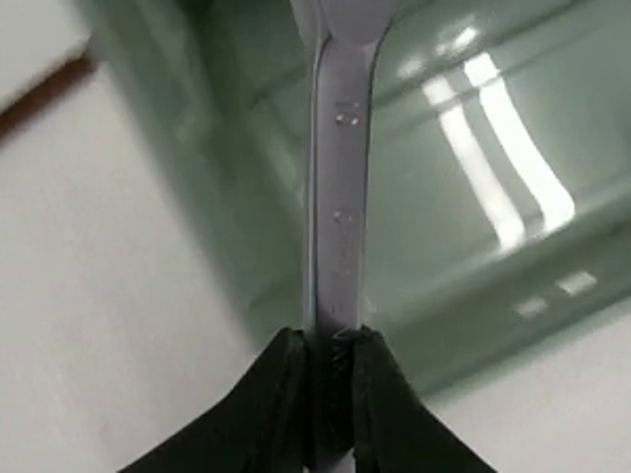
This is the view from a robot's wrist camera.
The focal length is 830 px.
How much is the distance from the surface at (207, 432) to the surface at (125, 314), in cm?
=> 25.3
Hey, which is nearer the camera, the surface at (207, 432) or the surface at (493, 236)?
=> surface at (207, 432)
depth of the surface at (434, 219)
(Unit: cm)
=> 32.4
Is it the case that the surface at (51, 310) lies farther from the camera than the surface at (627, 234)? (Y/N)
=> Y
